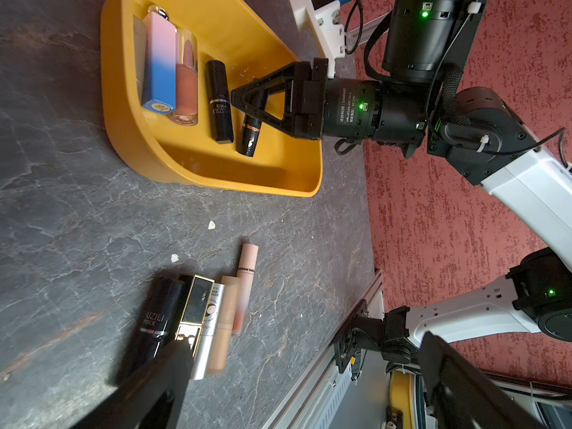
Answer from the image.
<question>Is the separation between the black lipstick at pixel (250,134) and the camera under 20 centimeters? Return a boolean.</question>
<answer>False</answer>
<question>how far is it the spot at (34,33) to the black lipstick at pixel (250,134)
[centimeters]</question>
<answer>16.9</answer>
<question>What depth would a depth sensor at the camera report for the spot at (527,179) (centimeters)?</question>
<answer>20.9</answer>
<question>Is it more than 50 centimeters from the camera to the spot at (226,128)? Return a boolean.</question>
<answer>False</answer>
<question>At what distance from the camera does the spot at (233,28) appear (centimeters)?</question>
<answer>24.2</answer>
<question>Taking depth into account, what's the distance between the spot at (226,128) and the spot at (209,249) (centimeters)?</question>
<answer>12.0</answer>
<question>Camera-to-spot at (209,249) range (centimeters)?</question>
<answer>25.8</answer>
